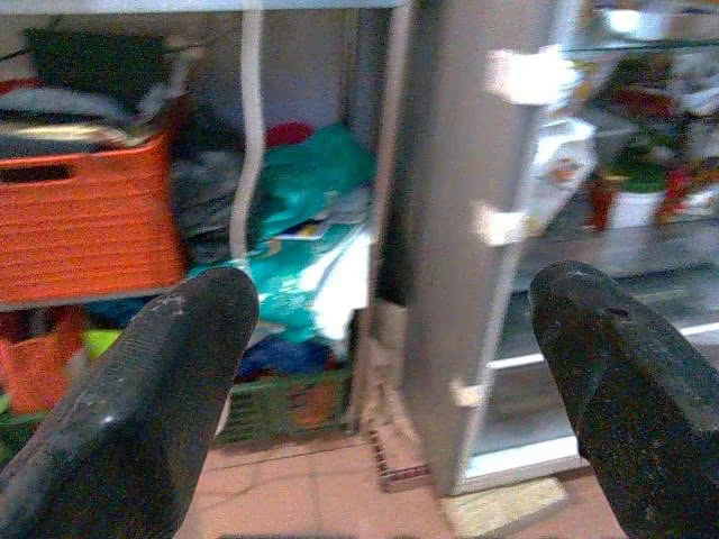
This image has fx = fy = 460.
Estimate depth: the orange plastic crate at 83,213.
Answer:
That's 21.5 inches.
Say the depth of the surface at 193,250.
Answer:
The camera is 25.0 inches from the surface at 193,250.
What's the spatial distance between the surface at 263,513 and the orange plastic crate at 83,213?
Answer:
Looks like 24.9 inches.
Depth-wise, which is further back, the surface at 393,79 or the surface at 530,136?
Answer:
The surface at 393,79, it's more distant.
